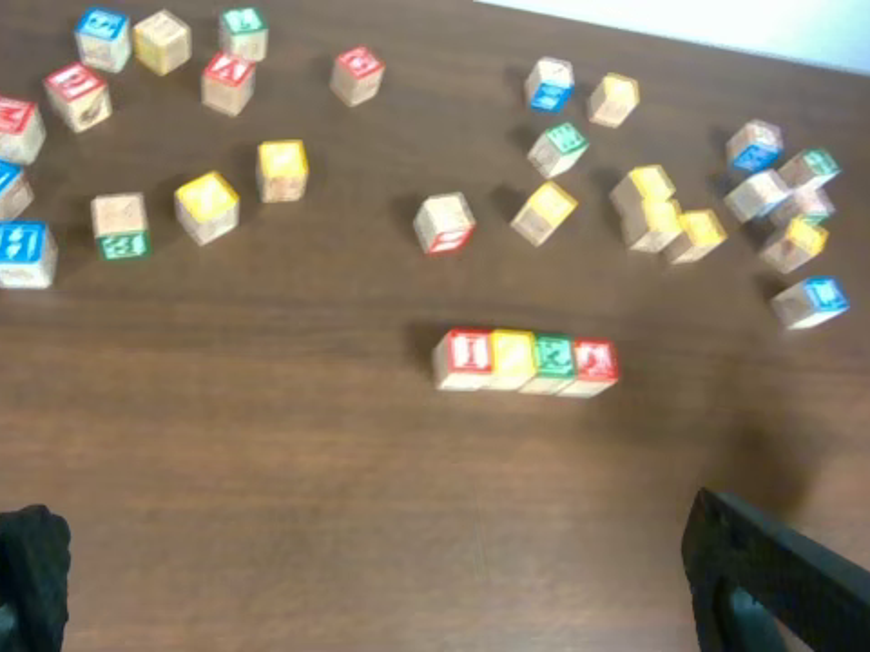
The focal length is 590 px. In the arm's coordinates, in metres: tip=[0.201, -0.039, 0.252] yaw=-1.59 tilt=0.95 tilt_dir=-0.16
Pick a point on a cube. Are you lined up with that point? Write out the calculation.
Cube: at (20, 256)
Going straight down, the gripper lands at: (256, 603)
Offset right in the picture ≈ -0.162 m
Offset up in the picture ≈ 0.186 m
Picture right, in the arm's axes = (cos(yaw), sin(yaw)) = (cos(-1.59), sin(-1.59)) = (-0.019, -1.000)
Picture up, in the arm's axes = (-sin(yaw), cos(yaw)) = (1.000, -0.019)
Move = offset right × picture right + offset up × picture up = -0.162 × (-0.019, -1.000) + 0.186 × (1.000, -0.019) = (0.189, 0.158) m
New position = tip + move = (0.201, -0.039) + (0.189, 0.158) = (0.390, 0.119) m
Distance to move = √(0.189² + 0.158²) = 0.246 m
Lined up (within 0.02 m)? 0.246 ≥ 0.02, so no
